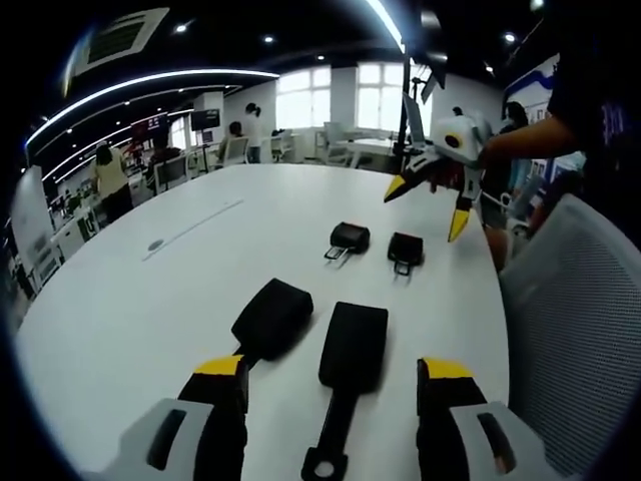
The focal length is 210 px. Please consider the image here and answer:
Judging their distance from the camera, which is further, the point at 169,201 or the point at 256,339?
the point at 169,201

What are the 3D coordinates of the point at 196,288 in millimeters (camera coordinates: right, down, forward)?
(-185, 44, 250)

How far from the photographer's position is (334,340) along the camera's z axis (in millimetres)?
163

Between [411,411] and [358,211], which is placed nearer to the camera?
[411,411]

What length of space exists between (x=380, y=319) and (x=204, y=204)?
1.817ft

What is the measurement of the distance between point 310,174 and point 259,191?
20.7 centimetres

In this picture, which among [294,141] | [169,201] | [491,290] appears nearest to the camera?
[491,290]

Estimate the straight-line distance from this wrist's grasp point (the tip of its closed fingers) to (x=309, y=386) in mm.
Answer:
70

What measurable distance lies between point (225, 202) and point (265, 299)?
1.375 feet

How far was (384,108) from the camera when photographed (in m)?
3.023

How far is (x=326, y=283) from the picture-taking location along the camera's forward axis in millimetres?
263

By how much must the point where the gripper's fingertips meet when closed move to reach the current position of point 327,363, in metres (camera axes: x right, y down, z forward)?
(-0.006, 0.025, 0.035)

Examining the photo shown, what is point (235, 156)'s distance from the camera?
2541mm

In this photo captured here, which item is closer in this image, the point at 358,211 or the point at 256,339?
the point at 256,339

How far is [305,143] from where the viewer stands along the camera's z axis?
12.007 ft

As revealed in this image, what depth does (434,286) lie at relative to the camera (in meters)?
0.253

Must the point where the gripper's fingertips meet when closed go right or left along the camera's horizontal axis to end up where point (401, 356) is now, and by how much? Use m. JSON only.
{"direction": "right", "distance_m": 0.064}

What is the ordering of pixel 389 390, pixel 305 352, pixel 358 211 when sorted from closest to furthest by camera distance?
pixel 389 390 → pixel 305 352 → pixel 358 211

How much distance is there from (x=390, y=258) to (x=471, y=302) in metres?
0.130

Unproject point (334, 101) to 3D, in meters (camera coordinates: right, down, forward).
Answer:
(0.073, -2.968, 3.277)

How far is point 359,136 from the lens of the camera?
2.917 m

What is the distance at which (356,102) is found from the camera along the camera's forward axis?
3.144m

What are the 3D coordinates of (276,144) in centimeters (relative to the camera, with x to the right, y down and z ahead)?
(-94.3, -197.8, 329.9)

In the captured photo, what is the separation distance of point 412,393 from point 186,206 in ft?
2.216

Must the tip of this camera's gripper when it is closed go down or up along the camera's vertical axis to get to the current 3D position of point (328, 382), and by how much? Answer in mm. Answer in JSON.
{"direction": "down", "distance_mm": 39}

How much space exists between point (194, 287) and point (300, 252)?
16.7cm

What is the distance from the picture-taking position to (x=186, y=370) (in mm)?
154
